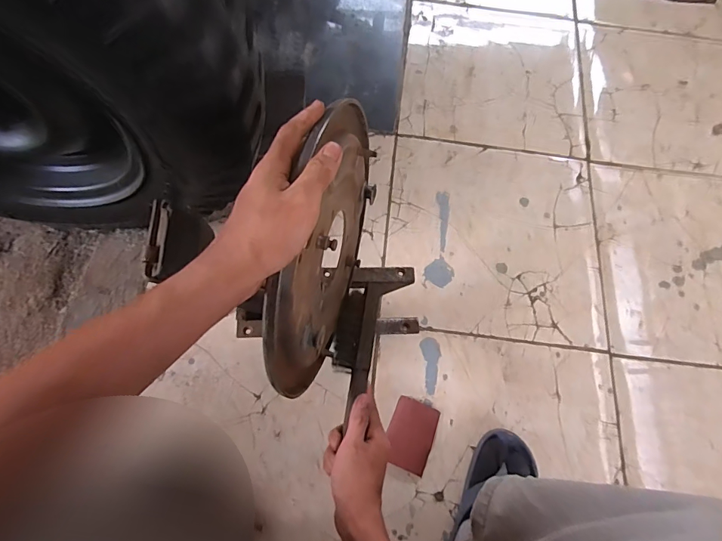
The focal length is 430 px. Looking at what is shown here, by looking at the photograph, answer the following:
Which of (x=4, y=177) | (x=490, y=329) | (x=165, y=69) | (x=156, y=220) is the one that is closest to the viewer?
(x=165, y=69)

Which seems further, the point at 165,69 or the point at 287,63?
the point at 287,63

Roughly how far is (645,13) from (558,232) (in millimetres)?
682

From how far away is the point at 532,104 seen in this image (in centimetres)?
94.3

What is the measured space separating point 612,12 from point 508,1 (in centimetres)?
25.6

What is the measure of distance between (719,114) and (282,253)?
113.4 cm

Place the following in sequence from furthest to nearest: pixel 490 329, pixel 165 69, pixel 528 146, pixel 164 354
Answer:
pixel 528 146 → pixel 490 329 → pixel 165 69 → pixel 164 354

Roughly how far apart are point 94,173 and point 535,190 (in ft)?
2.553

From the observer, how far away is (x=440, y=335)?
74.3 cm

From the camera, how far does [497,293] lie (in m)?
0.777

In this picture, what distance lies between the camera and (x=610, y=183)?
0.889m

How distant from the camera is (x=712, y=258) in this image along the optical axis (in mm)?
840

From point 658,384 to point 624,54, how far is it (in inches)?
30.03

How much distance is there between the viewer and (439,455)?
670mm

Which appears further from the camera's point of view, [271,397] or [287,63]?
[287,63]

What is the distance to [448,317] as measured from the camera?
755mm

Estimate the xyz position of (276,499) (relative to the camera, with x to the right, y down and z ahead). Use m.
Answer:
(-0.124, 0.333, 0.628)

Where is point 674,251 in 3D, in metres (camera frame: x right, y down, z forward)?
(0.608, -0.037, 0.837)

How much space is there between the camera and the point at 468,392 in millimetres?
710

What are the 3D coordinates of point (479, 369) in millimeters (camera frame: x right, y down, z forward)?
(199, 166, 727)

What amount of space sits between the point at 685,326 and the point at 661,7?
82.2 cm

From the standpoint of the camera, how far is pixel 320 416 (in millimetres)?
678

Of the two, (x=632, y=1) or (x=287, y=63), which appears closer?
(x=287, y=63)
